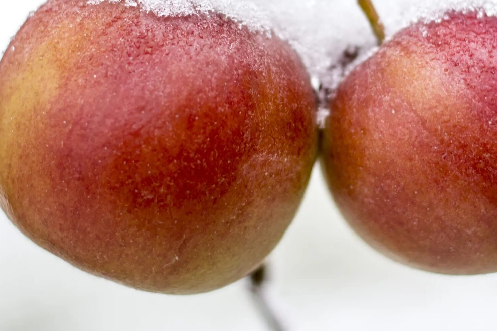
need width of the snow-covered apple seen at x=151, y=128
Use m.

0.043

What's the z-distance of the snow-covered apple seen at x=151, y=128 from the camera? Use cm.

13.6

